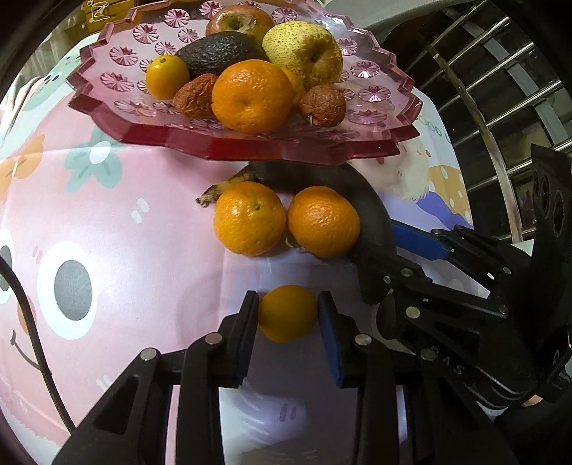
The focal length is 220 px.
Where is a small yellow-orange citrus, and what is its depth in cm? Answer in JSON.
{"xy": [287, 313], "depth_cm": 10.9}
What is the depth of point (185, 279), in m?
0.123
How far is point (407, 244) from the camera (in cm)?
14.5
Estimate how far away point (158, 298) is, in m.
0.115
